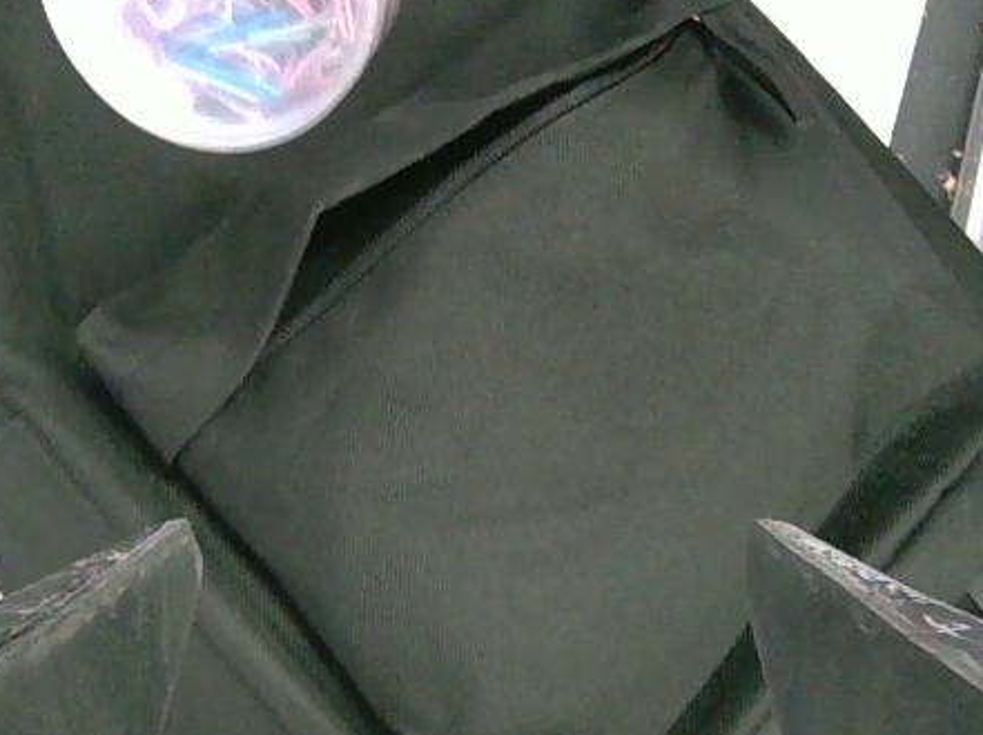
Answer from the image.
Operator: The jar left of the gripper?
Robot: Yep
